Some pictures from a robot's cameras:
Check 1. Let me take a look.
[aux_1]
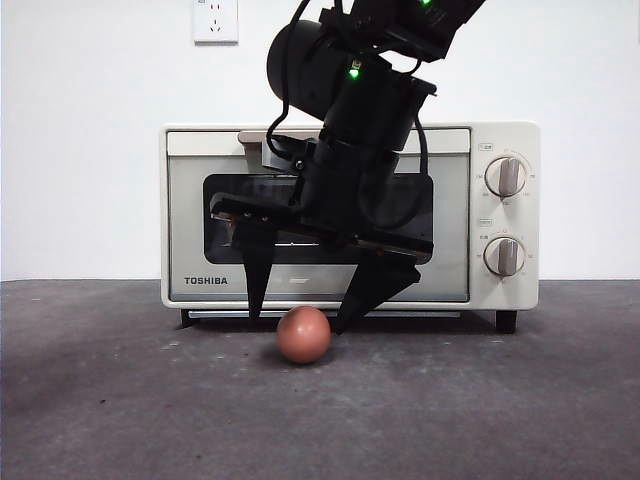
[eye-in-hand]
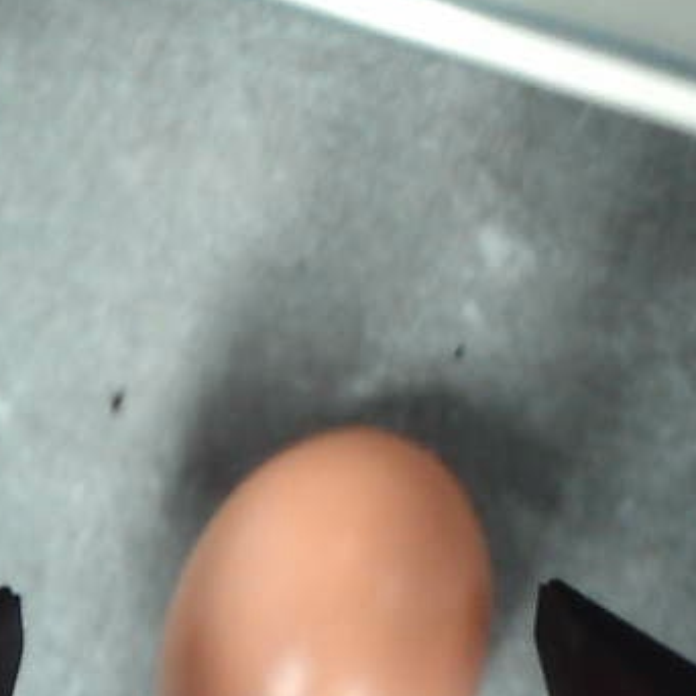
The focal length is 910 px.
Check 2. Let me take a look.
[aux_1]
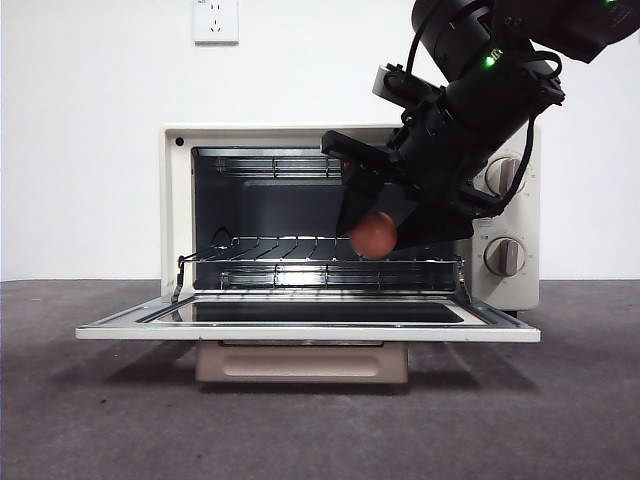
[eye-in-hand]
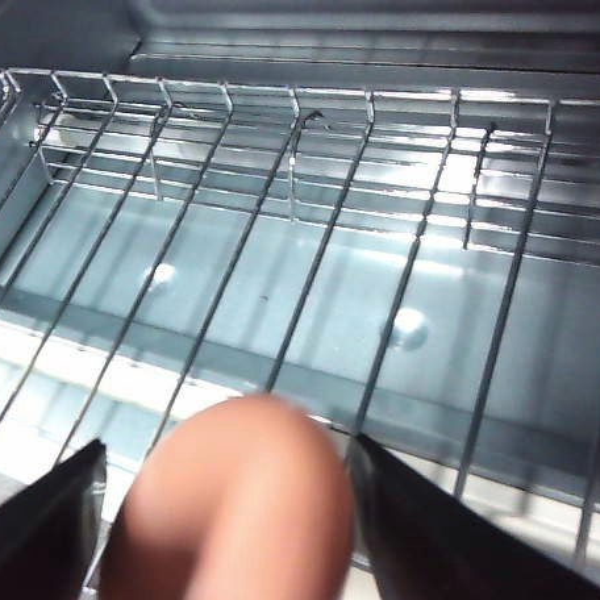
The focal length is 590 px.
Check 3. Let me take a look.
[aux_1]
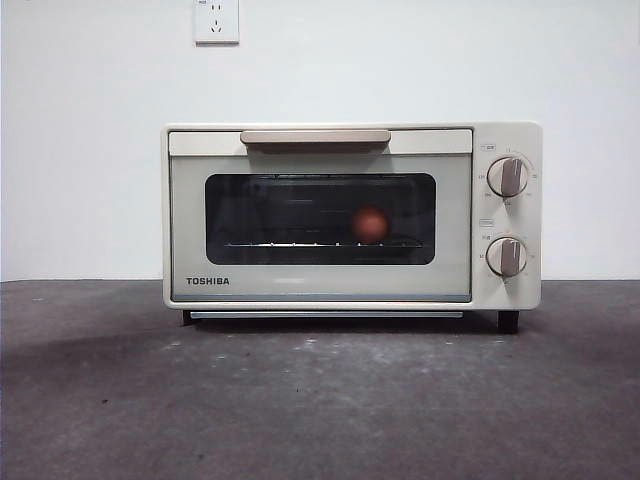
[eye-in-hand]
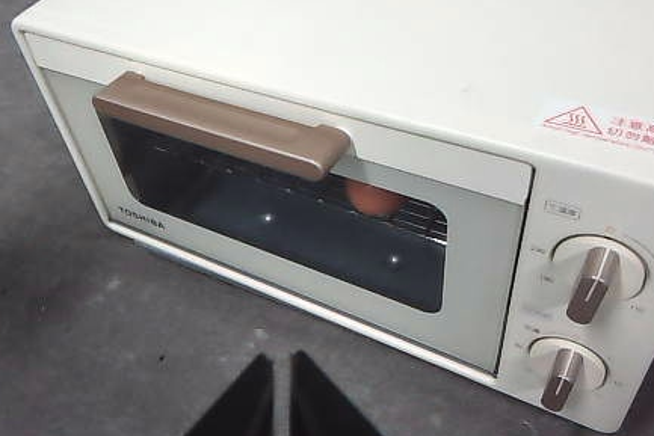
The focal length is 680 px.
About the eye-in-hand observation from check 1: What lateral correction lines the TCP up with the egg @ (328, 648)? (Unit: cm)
Something like 0.5cm to the right.

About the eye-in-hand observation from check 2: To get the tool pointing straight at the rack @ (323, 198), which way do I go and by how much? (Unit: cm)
About 3.8cm to the right and 2.9cm up.

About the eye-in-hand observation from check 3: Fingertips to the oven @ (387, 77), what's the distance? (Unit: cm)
It measures 21.2cm.

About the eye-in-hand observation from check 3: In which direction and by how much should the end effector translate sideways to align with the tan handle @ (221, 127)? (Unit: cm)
Around 2.8cm to the left.

